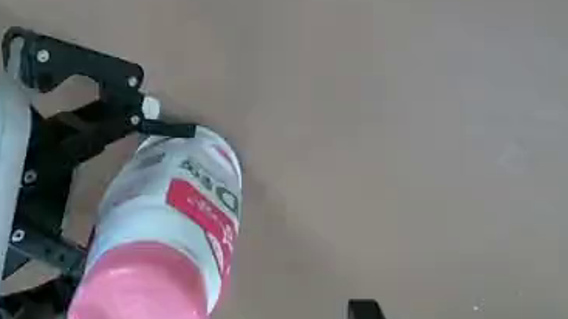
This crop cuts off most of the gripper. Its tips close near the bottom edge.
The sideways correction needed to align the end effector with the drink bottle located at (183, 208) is 1 centimeter to the left.
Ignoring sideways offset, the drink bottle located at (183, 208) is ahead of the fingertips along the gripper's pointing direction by 5 centimeters.
